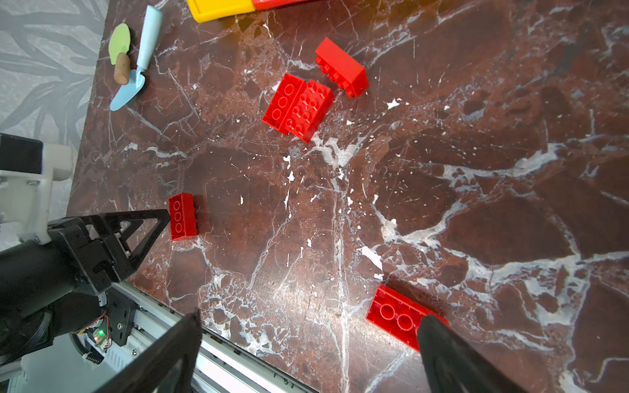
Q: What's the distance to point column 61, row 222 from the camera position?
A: 22.0 centimetres
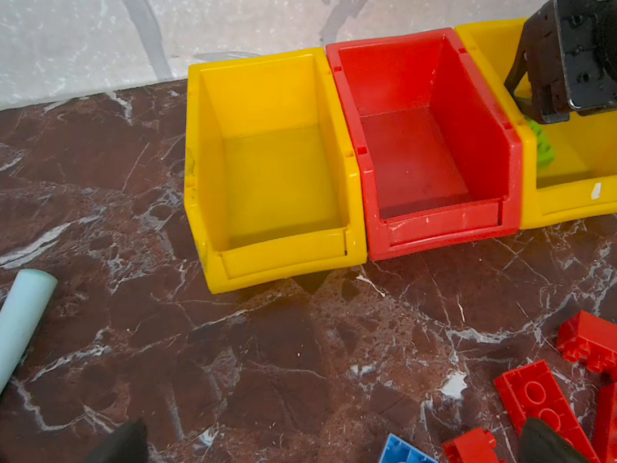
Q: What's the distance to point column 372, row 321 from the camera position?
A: 28.9 centimetres
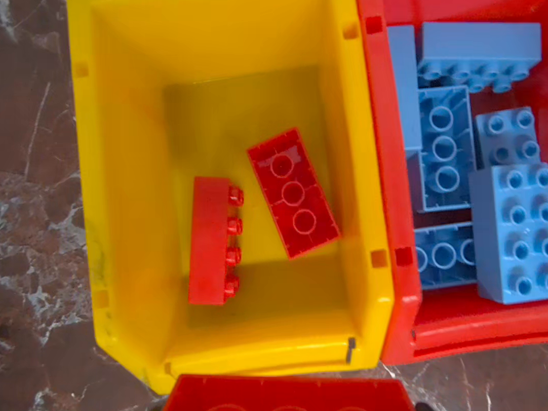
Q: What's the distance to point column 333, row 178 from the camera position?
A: 19.8 centimetres
